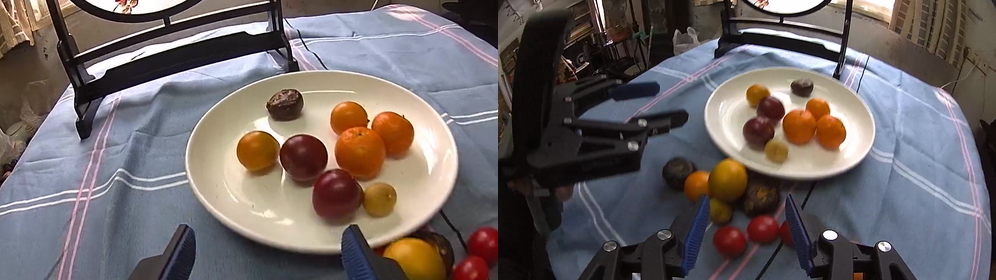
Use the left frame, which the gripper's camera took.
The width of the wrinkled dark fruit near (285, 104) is 4 cm.
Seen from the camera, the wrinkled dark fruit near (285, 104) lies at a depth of 33 cm.
